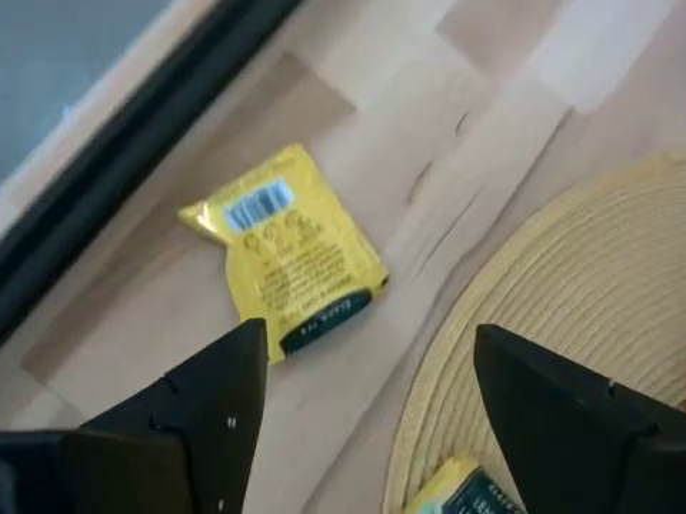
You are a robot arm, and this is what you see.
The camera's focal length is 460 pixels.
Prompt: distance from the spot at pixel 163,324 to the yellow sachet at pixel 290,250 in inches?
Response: About 2.4 inches

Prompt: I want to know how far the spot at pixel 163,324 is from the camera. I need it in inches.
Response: About 7.3 inches

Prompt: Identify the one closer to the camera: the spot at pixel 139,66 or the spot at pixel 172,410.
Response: The spot at pixel 172,410

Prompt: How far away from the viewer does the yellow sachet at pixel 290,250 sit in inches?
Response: About 7.5 inches

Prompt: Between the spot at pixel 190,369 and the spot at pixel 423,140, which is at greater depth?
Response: The spot at pixel 423,140

